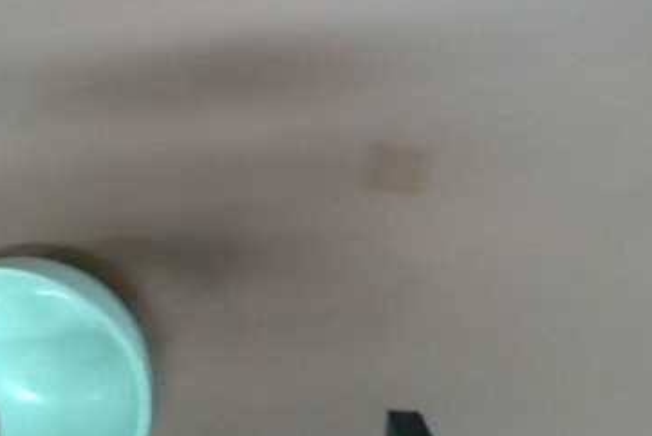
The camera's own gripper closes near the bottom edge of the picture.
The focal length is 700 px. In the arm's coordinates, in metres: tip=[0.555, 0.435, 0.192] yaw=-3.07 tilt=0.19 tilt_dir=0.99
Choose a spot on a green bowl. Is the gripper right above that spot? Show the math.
Green bowl: at (27, 339)
Going straight down, the gripper lands at: (262, 187)
Gap right in the image ≈ -0.123 m
Gap up in the image ≈ -0.079 m
Image right, in the arm's axes = (cos(yaw), sin(yaw)) = (cos(-3.07), sin(-3.07)) = (-0.997, -0.072)
Image up, in the arm's axes = (-sin(yaw), cos(yaw)) = (0.072, -0.997)
Move = gap right × image right + gap up × image up = -0.123 × (-0.997, -0.072) + (-0.079) × (0.072, -0.997) = (0.117, 0.088) m
Goal = tip + move = (0.555, 0.435) + (0.117, 0.088) = (0.672, 0.523) m
Distance to move = √(0.117² + 0.088²) = 0.146 m
Lined up (within 0.02 m)? 0.146 ≥ 0.02, so no
